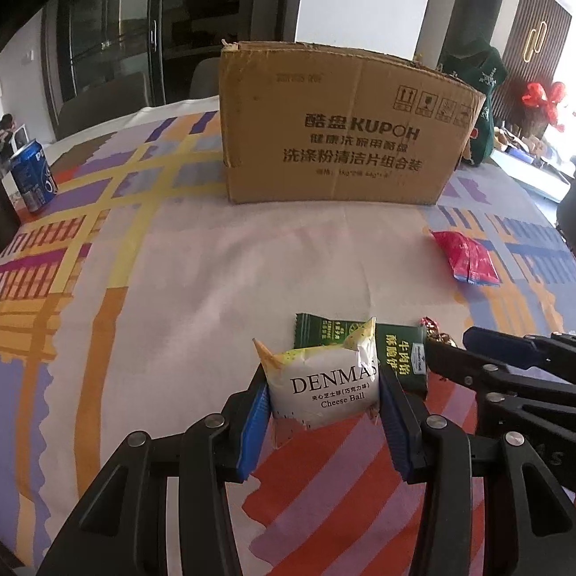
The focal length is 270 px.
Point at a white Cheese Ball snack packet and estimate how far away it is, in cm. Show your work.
Position in the image: (319, 387)
Edge pixels: (268, 387), (377, 366)
Size in the image = √((377 - 268)² + (387 - 366)²) = 111 px
Physical size ≈ 4.4 cm
Distance from the camera = focal length × physical size / size in the image = 270 × 4.4 / 111 = 10.7 cm
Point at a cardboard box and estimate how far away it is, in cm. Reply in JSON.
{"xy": [319, 122], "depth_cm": 18.5}
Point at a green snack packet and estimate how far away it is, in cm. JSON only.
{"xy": [400, 344], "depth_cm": 16.9}
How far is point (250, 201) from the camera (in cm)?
24.4
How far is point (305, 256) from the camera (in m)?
0.218
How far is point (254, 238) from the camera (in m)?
0.222
